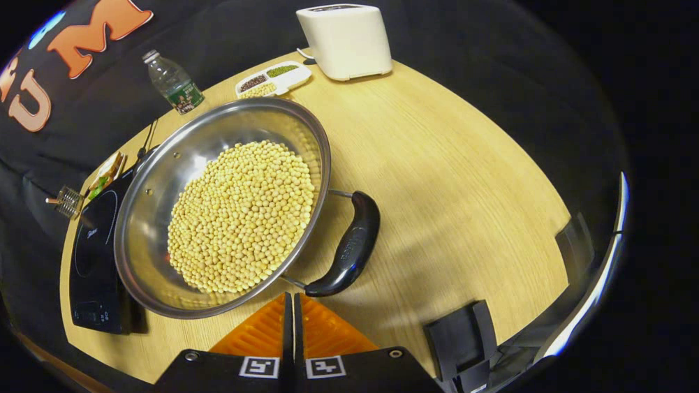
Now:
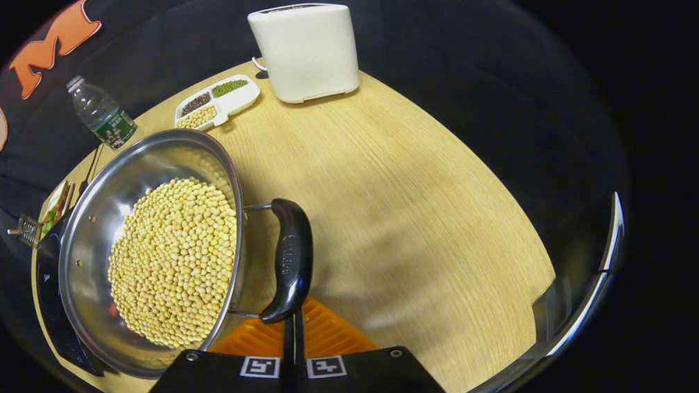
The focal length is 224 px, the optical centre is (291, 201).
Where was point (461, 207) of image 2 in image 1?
[477, 152]
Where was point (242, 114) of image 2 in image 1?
[298, 89]
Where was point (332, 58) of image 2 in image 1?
[369, 47]
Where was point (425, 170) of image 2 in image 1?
[448, 126]
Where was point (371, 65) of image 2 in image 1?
[399, 53]
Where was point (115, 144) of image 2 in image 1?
[186, 108]
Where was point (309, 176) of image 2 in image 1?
[360, 128]
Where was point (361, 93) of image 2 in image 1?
[394, 74]
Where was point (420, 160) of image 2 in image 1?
[444, 120]
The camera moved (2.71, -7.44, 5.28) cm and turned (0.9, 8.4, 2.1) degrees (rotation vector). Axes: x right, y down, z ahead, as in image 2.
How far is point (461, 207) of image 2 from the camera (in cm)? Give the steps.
Same point in image 1: (477, 152)
Lens distortion: too large to triangulate
Depth: about 16.1 cm
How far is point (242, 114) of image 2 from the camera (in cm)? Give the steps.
Same point in image 1: (298, 89)
Lens distortion: too large to triangulate
Depth: about 31.7 cm
